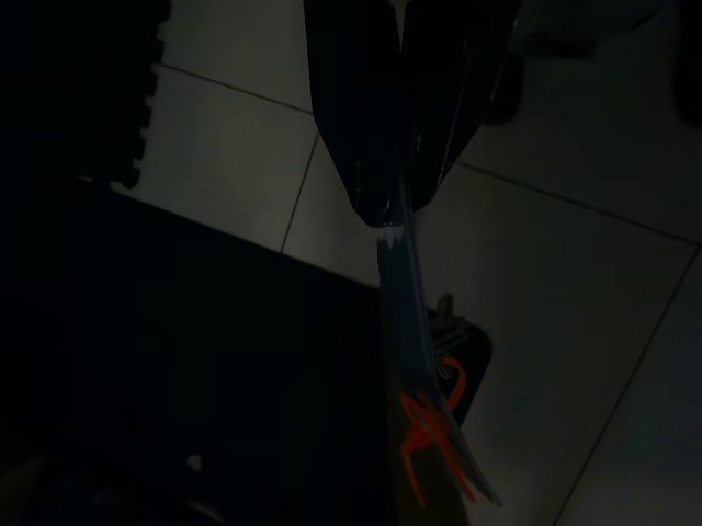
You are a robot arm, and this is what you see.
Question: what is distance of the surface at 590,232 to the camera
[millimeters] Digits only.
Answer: 617

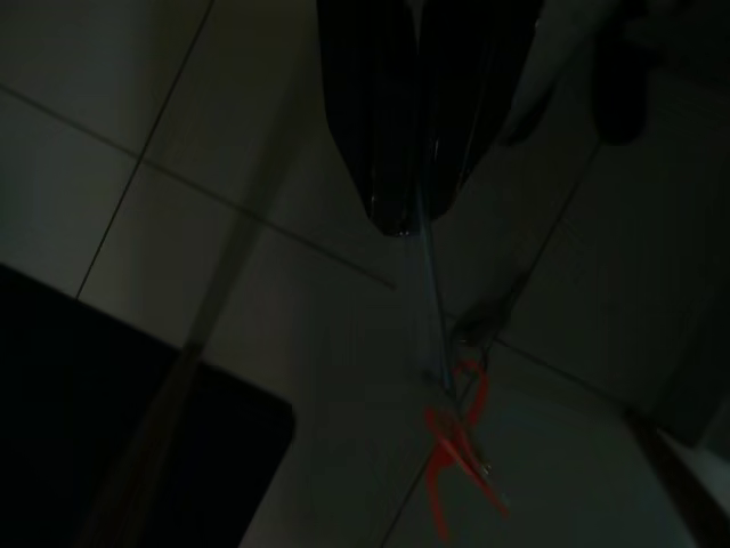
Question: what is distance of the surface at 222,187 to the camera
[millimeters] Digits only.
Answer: 732

